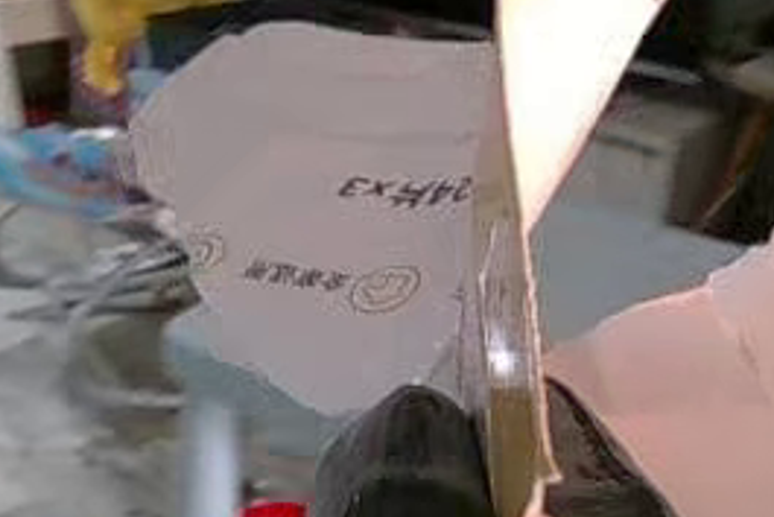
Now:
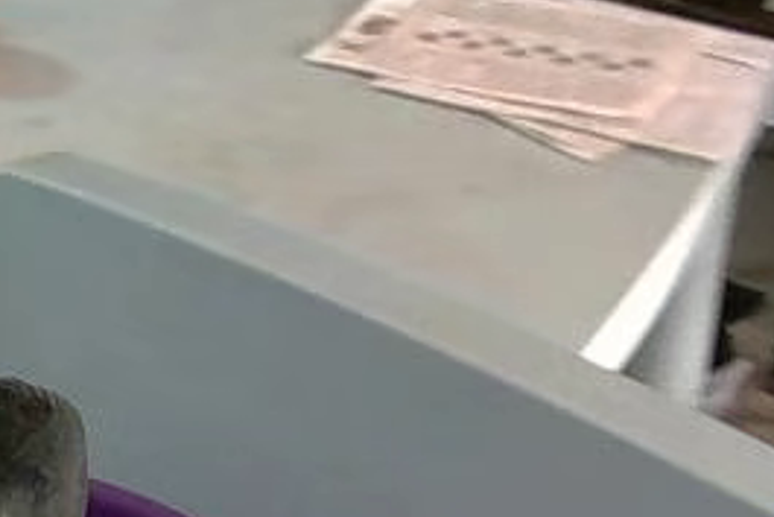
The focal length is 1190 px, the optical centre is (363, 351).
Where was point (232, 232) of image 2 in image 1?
out of view
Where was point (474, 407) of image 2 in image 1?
out of view
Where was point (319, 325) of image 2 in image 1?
out of view
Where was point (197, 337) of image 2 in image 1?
out of view
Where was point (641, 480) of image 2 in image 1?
out of view
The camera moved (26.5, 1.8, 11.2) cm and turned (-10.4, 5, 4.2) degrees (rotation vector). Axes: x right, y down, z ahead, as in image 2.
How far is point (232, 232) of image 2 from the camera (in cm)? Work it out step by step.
In image 1: out of view, so can't triangulate
Depth ≈ 35.7 cm
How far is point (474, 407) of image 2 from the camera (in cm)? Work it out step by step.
In image 1: out of view, so can't triangulate
Depth ≈ 31.3 cm
